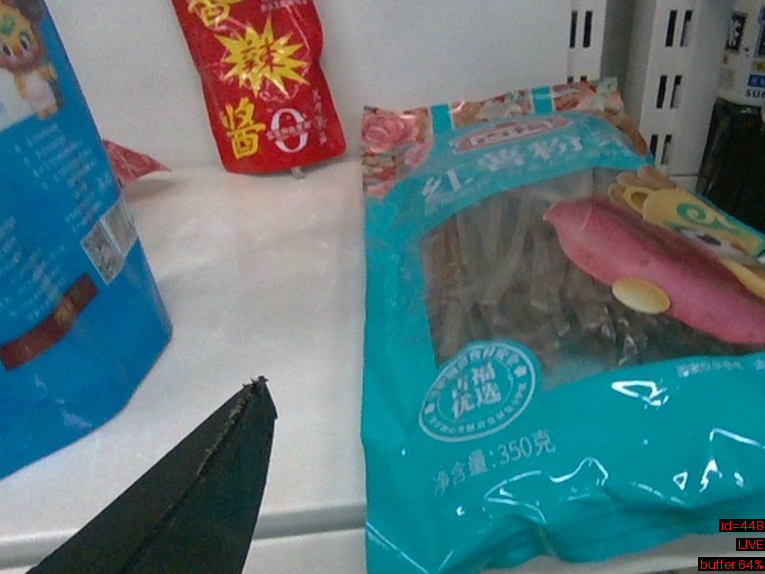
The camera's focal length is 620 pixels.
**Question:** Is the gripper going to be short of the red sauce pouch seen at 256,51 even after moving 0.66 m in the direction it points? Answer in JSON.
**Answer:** {"estimate": false}

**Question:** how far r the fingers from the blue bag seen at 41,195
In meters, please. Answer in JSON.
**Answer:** {"estimate_m": 0.198}

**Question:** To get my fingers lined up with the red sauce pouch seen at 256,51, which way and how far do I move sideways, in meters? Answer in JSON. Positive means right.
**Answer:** {"right_m": -0.151}

